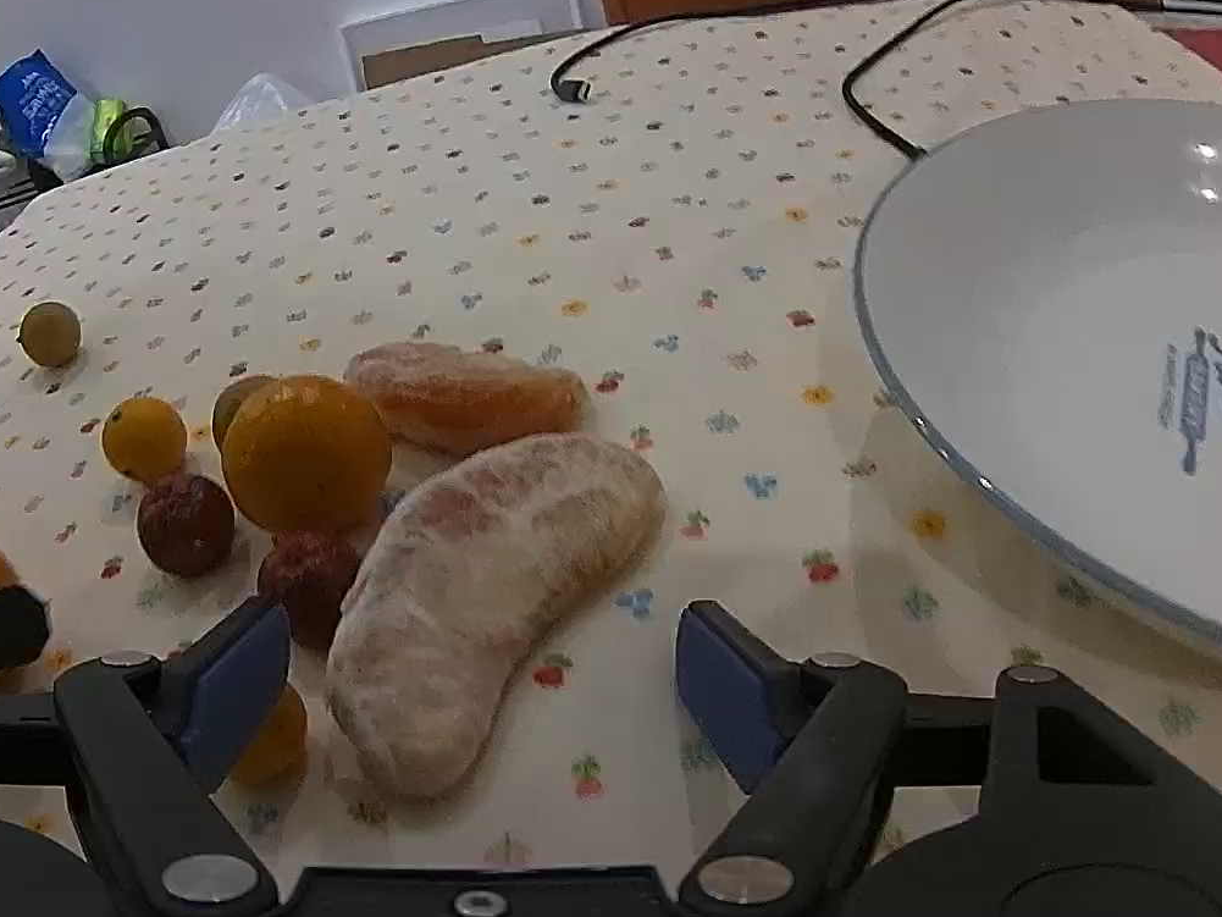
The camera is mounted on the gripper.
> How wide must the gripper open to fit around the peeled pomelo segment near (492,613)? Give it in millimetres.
40mm.
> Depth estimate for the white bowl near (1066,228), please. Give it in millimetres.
208mm.
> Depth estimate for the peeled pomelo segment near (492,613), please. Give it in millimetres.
170mm.
